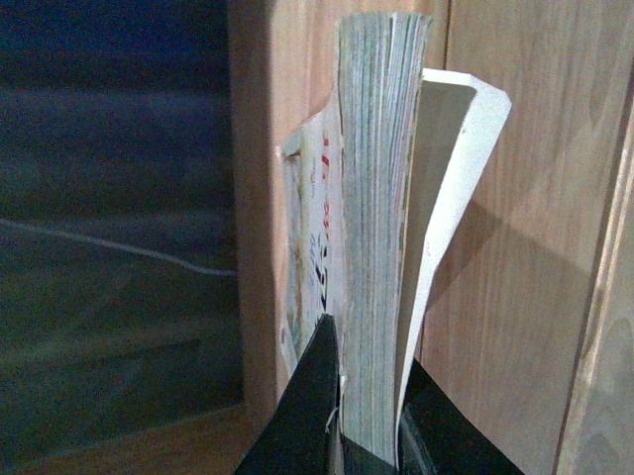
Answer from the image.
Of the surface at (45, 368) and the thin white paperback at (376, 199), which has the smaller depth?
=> The thin white paperback at (376, 199)
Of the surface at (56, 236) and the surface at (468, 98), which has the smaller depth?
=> The surface at (468, 98)
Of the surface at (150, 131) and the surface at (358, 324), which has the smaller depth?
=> The surface at (358, 324)
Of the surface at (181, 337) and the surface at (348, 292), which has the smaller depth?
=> The surface at (348, 292)
